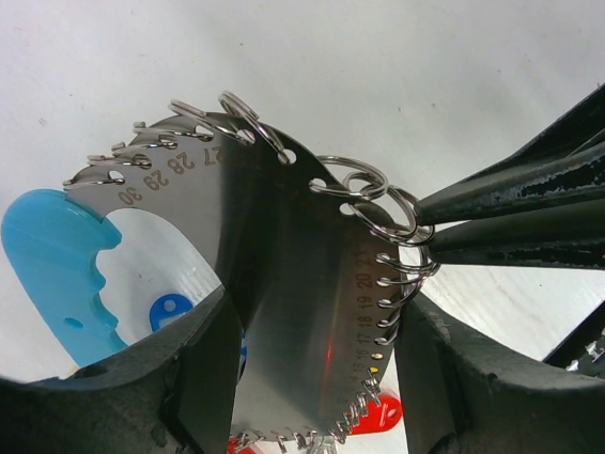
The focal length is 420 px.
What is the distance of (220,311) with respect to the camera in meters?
0.112

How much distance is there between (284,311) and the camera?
124 millimetres

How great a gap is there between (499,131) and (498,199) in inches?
6.98

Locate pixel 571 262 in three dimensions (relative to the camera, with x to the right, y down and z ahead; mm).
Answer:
(52, 7, 77)

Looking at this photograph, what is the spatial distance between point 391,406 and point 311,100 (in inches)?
6.84

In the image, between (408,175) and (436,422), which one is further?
(408,175)

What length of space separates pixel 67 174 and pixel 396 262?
0.592 feet

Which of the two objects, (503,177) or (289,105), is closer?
(503,177)

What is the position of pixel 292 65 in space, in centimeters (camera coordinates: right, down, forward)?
(-0.5, -8.6, 22.5)

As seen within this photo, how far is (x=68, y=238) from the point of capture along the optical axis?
11.3 centimetres

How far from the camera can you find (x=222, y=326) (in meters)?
0.111

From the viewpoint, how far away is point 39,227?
11.2cm

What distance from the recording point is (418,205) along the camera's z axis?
0.326ft

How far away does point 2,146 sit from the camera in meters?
0.210

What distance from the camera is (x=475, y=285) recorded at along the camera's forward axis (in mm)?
236

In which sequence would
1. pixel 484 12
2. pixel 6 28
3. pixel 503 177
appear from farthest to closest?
pixel 484 12 → pixel 6 28 → pixel 503 177

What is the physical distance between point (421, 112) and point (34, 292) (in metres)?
0.199

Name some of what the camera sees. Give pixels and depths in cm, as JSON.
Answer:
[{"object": "light-blue tag", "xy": [57, 272], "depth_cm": 12.4}]
